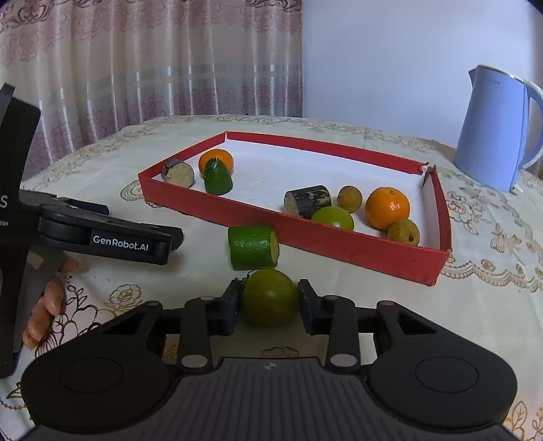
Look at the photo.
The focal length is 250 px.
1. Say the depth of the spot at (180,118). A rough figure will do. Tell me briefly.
Estimated at 68 cm.
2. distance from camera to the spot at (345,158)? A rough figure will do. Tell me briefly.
Approximately 33 cm.
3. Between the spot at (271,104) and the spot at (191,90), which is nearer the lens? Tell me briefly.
The spot at (191,90) is closer to the camera.
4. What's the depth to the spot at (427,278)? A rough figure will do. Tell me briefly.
It's 16 cm away.
